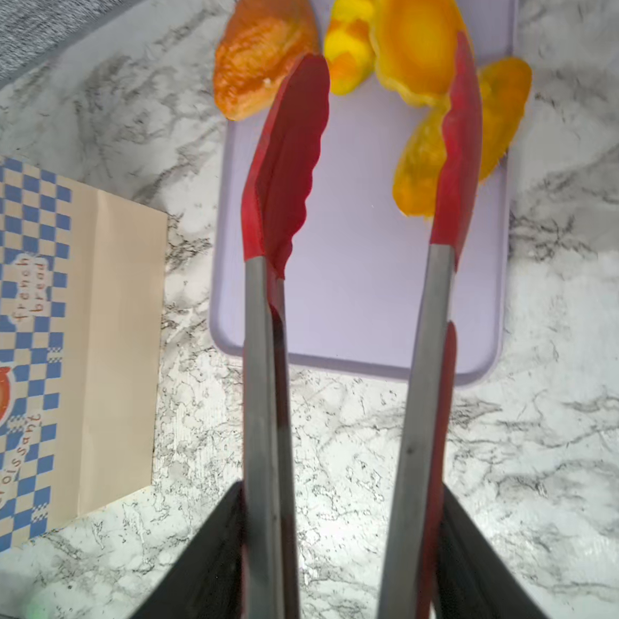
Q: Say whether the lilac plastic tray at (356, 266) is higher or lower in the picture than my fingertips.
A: Higher
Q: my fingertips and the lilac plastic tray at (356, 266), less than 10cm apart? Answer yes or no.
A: No
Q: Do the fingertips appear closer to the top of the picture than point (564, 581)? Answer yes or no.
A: Yes
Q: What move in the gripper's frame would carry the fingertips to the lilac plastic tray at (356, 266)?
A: Right: 0.4in / down: 1.1in / forward: 9.2in
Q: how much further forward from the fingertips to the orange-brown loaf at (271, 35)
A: 12.6in
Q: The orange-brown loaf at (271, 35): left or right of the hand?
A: Left
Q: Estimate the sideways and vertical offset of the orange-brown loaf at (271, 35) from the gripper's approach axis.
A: Left: 2.6in / up: 5.6in
